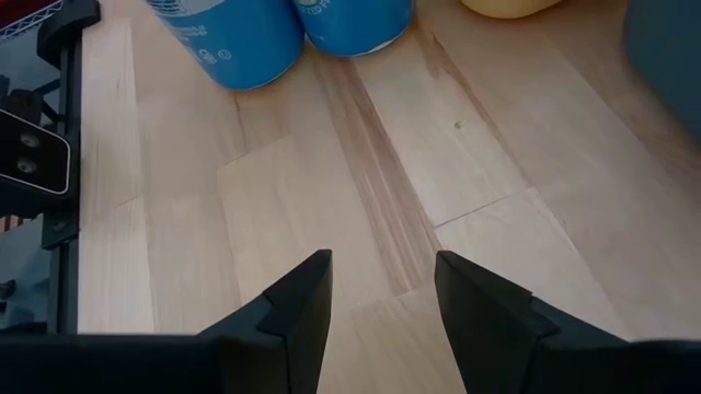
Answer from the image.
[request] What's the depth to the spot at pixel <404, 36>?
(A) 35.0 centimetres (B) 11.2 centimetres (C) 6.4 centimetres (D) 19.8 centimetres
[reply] D
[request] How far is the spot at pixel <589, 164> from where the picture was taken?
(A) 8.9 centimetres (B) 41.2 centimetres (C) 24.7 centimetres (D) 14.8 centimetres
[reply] D
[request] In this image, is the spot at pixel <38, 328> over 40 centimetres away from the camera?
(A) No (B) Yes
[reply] A
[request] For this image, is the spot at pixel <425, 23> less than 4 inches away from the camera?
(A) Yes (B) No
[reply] B
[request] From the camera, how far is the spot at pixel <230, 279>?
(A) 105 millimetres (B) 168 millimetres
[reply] B
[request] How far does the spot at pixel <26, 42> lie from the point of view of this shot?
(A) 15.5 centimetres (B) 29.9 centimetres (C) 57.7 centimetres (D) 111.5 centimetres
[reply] B
